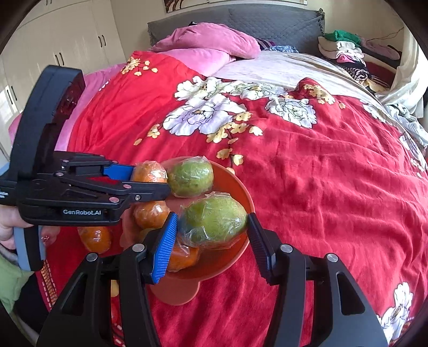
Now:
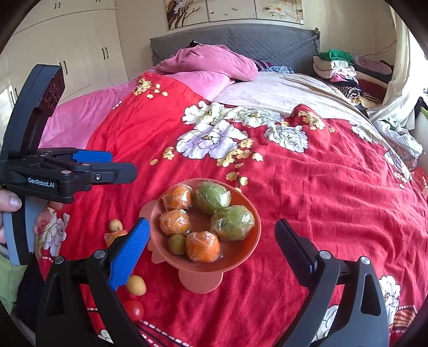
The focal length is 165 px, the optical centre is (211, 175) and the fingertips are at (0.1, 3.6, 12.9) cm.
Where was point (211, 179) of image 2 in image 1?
[199, 157]
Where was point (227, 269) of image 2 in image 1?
[206, 278]
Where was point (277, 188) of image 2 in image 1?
[280, 168]
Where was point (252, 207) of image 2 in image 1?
[246, 192]
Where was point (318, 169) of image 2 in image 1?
[330, 146]
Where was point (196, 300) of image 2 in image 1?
[170, 310]
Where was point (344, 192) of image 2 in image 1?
[361, 177]
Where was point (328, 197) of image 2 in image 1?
[344, 182]
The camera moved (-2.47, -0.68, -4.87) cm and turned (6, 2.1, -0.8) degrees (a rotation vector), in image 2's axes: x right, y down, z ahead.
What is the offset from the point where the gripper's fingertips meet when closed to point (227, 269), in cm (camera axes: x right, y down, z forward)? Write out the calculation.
Same point in image 1: (206, 278)
Lens distortion: significant, but it mostly cancels in the depth
Without the rotation = (206, 278) rotated by (-6, -2.1, 0.8) degrees = (198, 304)
Parallax in y = 304 - 269 = 35 px
Pixels from centre = 304 - 175 = 129 px
Depth = (focal length × move down - pixels from centre × move ahead) / parallax = (165 × (-0.68) - 129 × (-4.87)) / 35 = (-112.2 - (-628.23)) / 35 = 516.03 / 35 = 14.7 cm
Right of the camera ≈ 1.6 cm
Down from the camera ≈ 9.6 cm
Offset = (right, down, depth) - fingertips = (1.6, 9.6, 14.7) - (0.1, 3.6, 12.9) = (1.5, 6.0, 1.8) cm
Is that point where the fingertips would close? no
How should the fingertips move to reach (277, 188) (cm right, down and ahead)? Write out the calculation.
Same point in image 1: (280, 168)
Lens distortion: small
Without the rotation = (280, 168) rotated by (-6, -2.1, 0.8) degrees = (273, 186)
Parallax in x = 273 - 277 = -4 px, too small to triangulate
Depth by eye ≈ 23.3 cm
Right of the camera ≈ 9.8 cm
Down from the camera ≈ 1.9 cm
Offset = (right, down, depth) - fingertips = (9.8, 1.9, 23.3) - (0.1, 3.6, 12.9) = (9.7, -1.7, 10.4) cm
Is that point where the fingertips would close? no
